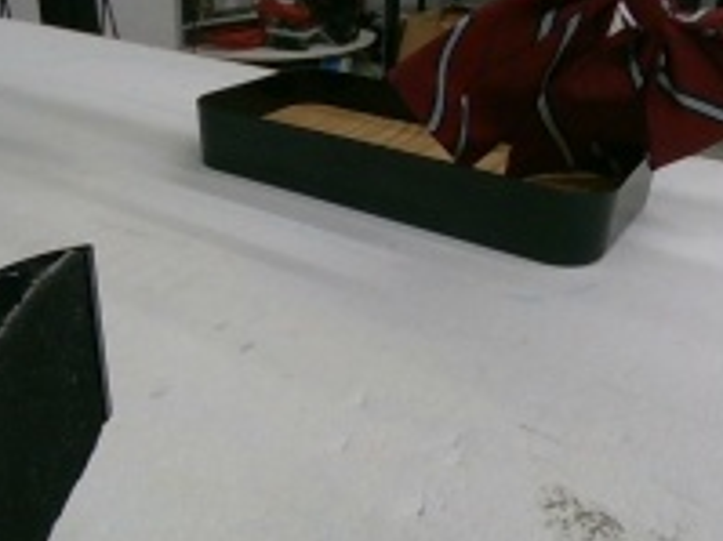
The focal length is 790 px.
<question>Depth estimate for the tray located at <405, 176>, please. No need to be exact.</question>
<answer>32 centimeters.</answer>
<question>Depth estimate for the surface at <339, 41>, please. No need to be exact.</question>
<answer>294 centimeters.</answer>
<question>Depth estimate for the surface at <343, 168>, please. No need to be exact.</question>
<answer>33 centimeters.</answer>
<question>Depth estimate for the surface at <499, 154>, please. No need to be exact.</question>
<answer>35 centimeters.</answer>
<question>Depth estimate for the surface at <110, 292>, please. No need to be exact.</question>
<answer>26 centimeters.</answer>
